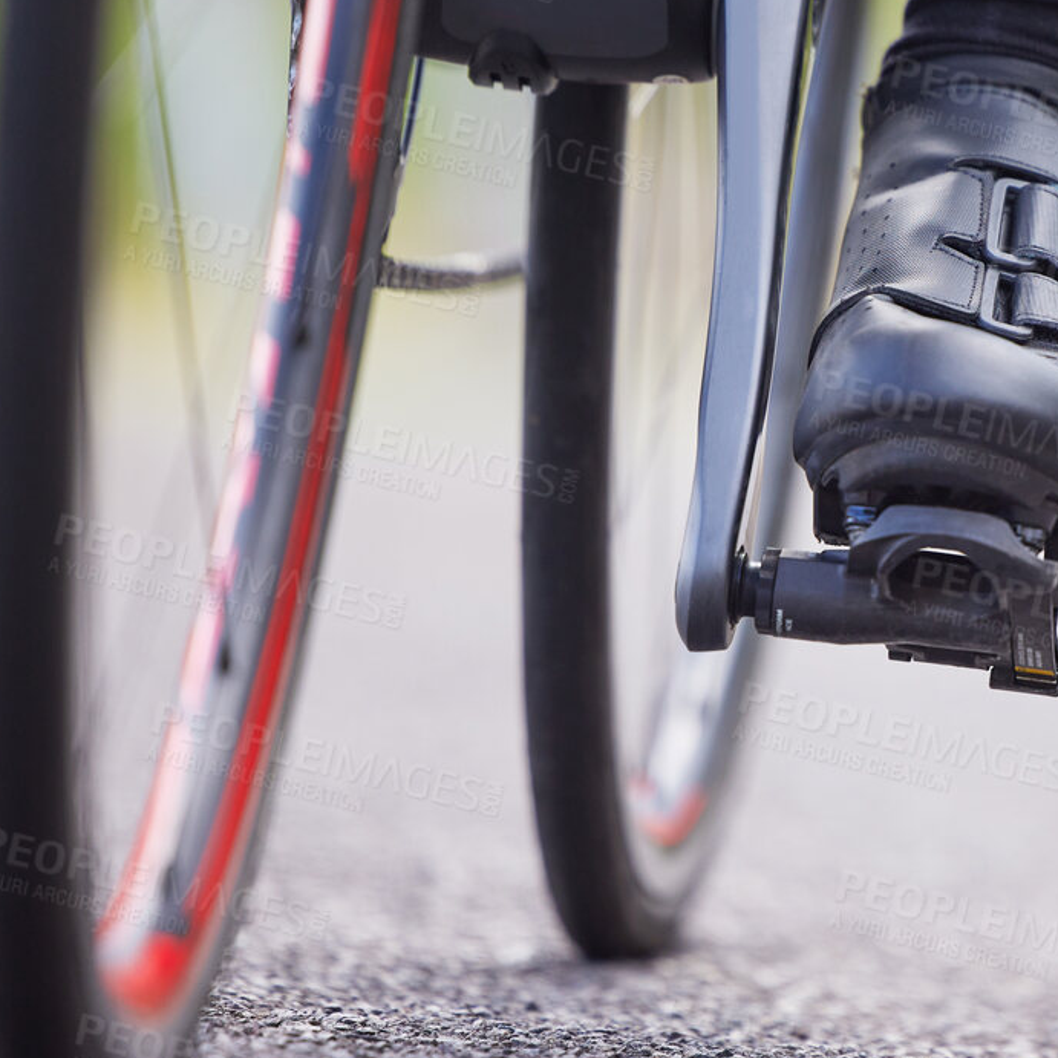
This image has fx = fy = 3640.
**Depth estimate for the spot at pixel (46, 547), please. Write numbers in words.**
seventy-six centimetres

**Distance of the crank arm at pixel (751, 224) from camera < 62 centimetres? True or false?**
false

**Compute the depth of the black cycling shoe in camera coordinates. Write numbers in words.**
ninety centimetres

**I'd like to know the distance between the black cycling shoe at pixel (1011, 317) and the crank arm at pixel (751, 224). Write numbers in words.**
seven centimetres

